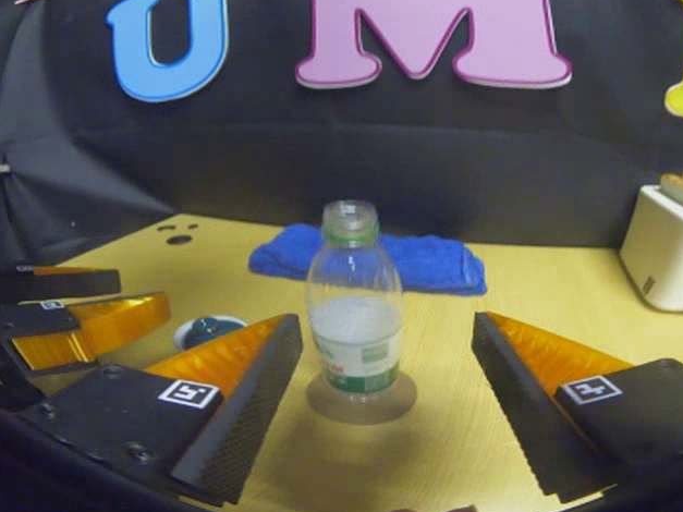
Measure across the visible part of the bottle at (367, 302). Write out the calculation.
Physical span ≈ 5.8 cm
Edge pixels: (306, 302), (401, 302)
Apparent span = 401 - 306 = 95 px
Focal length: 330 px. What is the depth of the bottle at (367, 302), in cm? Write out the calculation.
Distance from the camera = focal length × physical span / apparent span = 330 × 5.8 / 95 = 20.1 cm
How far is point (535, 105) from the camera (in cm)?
42.8
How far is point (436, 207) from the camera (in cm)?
56.6
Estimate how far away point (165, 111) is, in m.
0.505
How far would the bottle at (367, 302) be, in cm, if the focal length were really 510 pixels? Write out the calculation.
Distance from the camera = focal length × physical span / apparent span = 510 × 5.8 / 95 = 31.1 cm
